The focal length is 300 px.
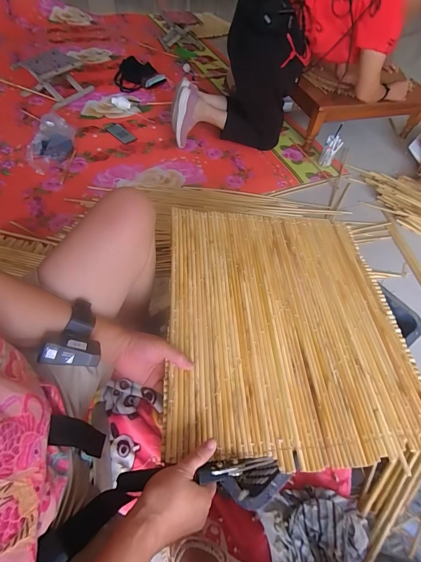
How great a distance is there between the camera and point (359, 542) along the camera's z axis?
626 mm

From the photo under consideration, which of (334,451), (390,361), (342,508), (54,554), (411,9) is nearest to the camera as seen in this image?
(54,554)

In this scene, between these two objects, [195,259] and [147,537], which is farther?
[195,259]

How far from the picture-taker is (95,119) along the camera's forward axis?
142.5 centimetres

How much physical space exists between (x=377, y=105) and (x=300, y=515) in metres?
1.55

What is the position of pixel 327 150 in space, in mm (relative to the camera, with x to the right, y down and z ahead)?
(545, -612, 1316)

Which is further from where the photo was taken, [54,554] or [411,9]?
[411,9]

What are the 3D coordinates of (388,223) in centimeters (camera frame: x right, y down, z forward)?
(72.9, -24.3, 119.4)

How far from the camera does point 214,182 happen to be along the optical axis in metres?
1.25

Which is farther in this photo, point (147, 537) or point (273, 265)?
point (273, 265)

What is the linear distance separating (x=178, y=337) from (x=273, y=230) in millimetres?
336

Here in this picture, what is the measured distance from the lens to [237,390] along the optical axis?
485mm

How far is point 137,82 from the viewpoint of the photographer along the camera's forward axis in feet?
5.53

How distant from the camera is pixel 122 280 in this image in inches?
19.54

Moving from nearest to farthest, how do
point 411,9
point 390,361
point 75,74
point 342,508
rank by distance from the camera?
1. point 390,361
2. point 342,508
3. point 411,9
4. point 75,74

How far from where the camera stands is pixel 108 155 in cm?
129.2

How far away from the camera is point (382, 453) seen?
18.36 inches

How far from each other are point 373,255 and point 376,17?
78.6cm

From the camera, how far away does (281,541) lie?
64.4 centimetres

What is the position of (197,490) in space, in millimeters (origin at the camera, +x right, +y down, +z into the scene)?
(-15, 241, 381)

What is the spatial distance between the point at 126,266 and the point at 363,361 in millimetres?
443

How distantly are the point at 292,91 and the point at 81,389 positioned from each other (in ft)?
4.86

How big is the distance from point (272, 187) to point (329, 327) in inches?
33.63
